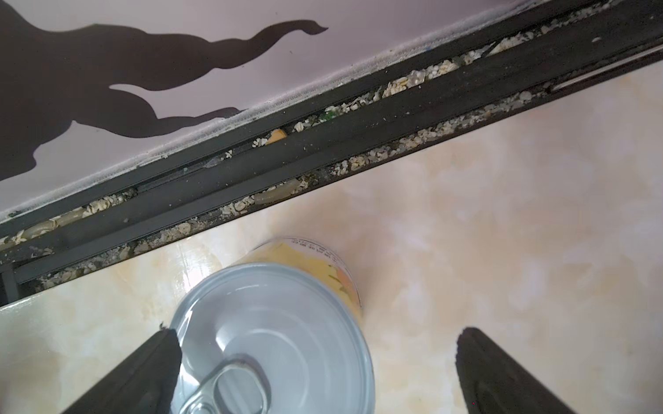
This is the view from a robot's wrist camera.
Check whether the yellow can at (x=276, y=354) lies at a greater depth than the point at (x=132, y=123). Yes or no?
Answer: no
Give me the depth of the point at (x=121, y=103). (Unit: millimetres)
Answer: The camera is separated from the point at (x=121, y=103) by 146 mm.
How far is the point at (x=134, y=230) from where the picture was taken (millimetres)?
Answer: From where the picture was taken, the point at (x=134, y=230) is about 182 mm away.
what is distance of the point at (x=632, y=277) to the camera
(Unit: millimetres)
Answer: The scene depth at the point at (x=632, y=277) is 159 mm.
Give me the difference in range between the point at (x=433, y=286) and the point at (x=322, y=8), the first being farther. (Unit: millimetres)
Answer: In this image, the point at (x=433, y=286) is behind the point at (x=322, y=8) by roughly 28 mm.
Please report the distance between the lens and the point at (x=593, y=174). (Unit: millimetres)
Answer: Looking through the camera, the point at (x=593, y=174) is about 157 mm away.
